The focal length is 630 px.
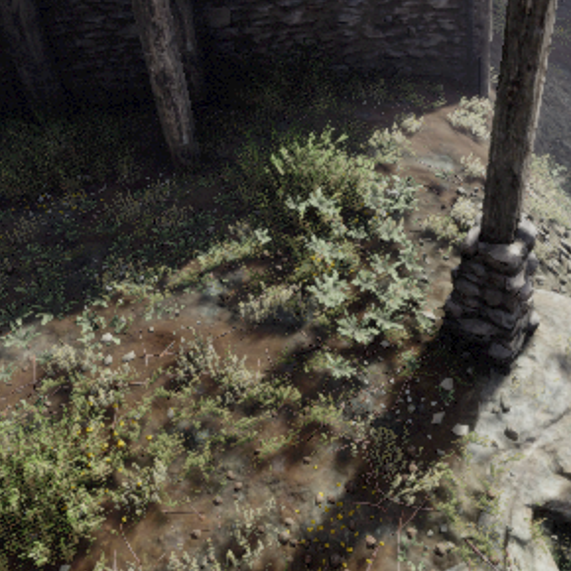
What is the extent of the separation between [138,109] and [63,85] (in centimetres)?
111

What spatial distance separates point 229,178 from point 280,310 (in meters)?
2.36

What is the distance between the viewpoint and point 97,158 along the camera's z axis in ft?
27.5

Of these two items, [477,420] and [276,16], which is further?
[276,16]

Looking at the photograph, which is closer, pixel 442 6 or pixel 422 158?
pixel 422 158

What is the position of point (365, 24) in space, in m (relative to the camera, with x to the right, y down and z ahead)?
(1.31, -4.33, 9.93)

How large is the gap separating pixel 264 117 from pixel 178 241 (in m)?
3.08

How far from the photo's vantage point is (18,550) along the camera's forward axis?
16.7 ft

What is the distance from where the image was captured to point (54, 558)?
4.89 m

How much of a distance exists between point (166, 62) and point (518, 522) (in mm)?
6281

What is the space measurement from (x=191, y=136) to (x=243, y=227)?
1828 mm

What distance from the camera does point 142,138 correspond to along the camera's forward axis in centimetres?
943

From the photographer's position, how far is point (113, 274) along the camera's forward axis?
723 cm

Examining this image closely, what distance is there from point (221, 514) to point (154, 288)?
272 centimetres

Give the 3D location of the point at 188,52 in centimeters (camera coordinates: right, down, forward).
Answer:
(-144, -358, 961)

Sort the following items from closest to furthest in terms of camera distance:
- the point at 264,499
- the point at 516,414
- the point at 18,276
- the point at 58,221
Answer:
the point at 264,499 → the point at 516,414 → the point at 18,276 → the point at 58,221

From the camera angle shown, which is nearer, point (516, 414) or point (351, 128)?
point (516, 414)

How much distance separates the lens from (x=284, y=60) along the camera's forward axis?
9.72 meters

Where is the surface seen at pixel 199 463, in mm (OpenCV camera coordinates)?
(-624, 1366, 5376)

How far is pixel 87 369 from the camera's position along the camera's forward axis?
626 centimetres

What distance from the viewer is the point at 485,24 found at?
32.7 ft

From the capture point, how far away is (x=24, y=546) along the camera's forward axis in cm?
511

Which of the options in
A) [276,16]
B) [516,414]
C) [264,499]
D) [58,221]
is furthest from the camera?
[276,16]
